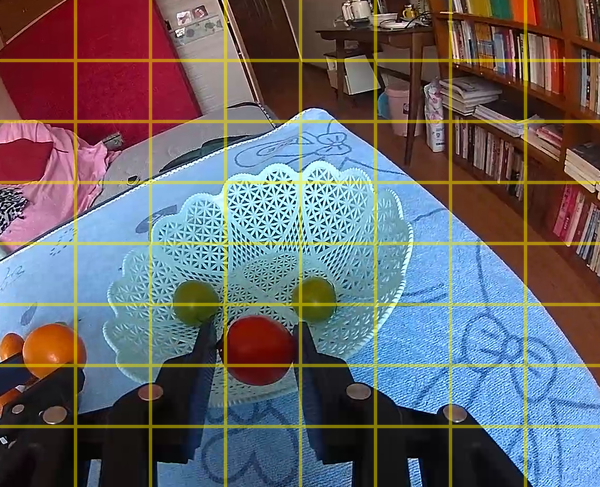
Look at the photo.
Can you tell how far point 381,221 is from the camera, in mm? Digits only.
212
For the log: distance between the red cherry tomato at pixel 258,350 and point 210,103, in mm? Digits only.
3327
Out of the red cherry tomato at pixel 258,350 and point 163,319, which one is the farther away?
point 163,319
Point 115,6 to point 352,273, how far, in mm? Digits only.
3150
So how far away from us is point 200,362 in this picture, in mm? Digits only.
91
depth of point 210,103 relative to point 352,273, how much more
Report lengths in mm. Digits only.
2738
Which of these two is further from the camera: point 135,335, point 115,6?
point 115,6
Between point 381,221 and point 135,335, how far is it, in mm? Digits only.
186
